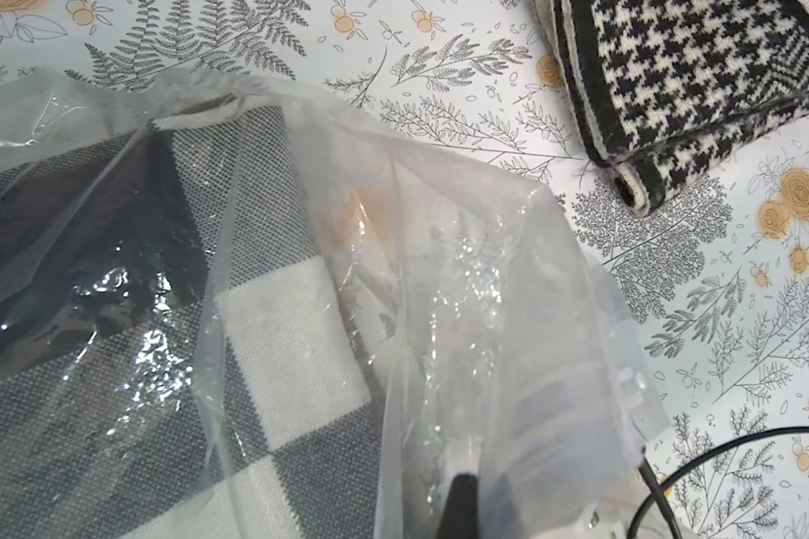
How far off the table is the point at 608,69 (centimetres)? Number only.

4.2

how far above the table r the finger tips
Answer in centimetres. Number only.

21.5

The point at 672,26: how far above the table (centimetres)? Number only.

4.3

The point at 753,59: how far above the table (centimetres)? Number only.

5.6

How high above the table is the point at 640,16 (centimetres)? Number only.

4.6

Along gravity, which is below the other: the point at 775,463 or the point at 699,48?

point at 775,463

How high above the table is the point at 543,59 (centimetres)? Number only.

0.0

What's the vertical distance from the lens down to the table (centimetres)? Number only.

31.5

